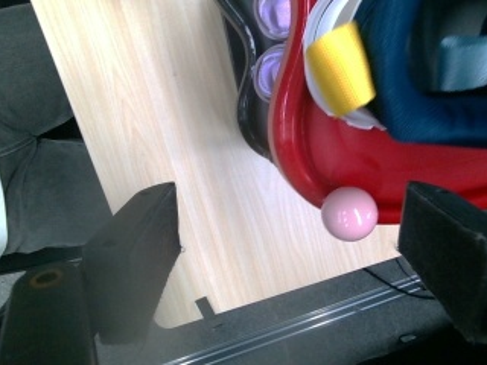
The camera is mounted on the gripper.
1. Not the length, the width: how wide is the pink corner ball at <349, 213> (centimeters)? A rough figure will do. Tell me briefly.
The pink corner ball at <349, 213> is roughly 3 cm across.
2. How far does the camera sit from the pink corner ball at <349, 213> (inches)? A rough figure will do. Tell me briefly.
The pink corner ball at <349, 213> sits 7 in from the camera.
